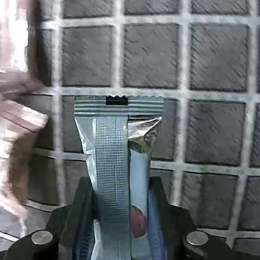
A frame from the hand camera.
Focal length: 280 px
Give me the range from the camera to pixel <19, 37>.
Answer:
Approx. 0.146m.
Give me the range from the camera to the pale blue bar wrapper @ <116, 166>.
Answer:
Approx. 0.103m.
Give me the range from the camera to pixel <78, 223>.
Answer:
Approx. 0.087m.
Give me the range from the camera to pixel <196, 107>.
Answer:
Approx. 0.129m.
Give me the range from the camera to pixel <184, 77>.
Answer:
Approx. 0.128m.
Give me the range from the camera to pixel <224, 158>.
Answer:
Approx. 0.131m.
